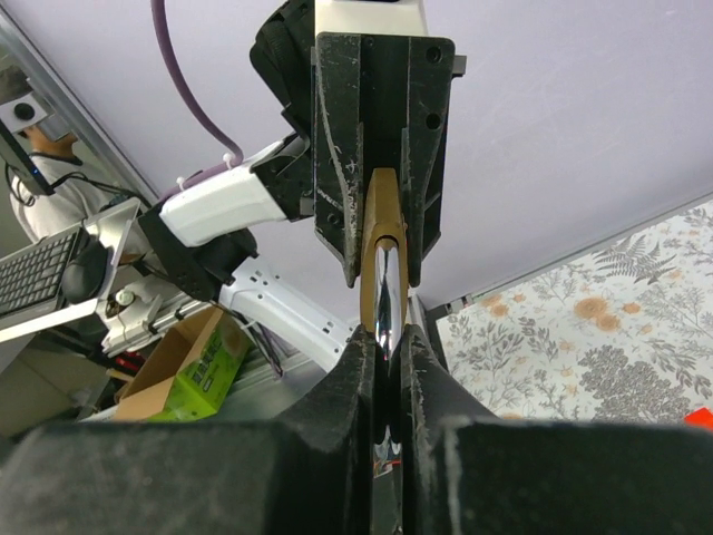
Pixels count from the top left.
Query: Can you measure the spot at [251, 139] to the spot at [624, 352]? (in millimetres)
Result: about 609 millimetres
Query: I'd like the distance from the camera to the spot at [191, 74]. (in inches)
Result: about 27.8 inches
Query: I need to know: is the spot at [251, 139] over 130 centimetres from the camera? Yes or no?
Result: no
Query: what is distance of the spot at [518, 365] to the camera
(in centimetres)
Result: about 65.8 centimetres
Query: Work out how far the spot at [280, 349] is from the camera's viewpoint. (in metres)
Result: about 0.951 metres
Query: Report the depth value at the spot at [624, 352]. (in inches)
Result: about 23.1 inches
